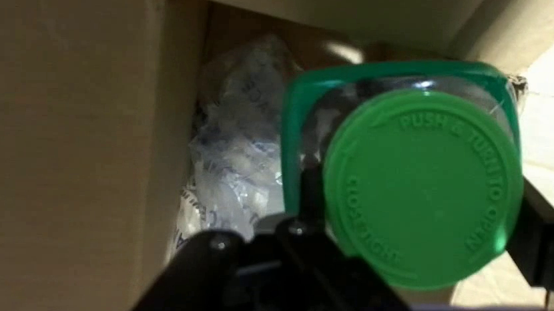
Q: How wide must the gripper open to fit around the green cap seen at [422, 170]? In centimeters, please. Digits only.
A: 5.7
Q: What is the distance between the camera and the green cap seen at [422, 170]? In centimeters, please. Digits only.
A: 13.8
